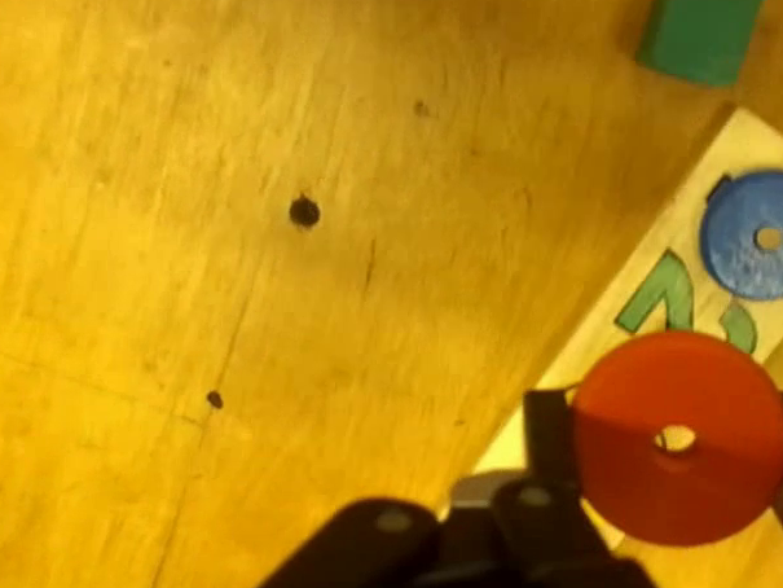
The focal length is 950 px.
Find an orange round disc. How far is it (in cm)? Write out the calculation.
Location: (687, 499)
Edge pixels: (668, 332), (698, 545)
Apparent size = sqrt((698 - 668)^2 + (545 - 332)^2) = 215 px
Actual size: about 3.7 cm
Depth = focal length * actual size / apparent size = 950 * 3.7 / 215 = 16.3 cm
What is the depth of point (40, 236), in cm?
30.3
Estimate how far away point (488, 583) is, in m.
0.118
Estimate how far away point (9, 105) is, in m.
0.292
